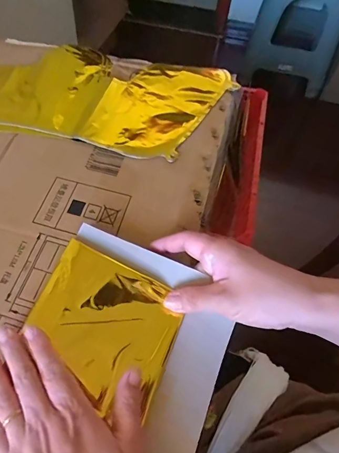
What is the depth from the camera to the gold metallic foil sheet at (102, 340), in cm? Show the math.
Edges: (31, 309), (162, 376)
Real size across the view ≈ 12.7 cm
Size in pixels = √((162 - 31)² + (376 - 309)²) = 147 px
Focal length ≈ 350 px
Depth = focal length · real size / size in pixels = 350 · 12.7 / 147 = 30.2 cm
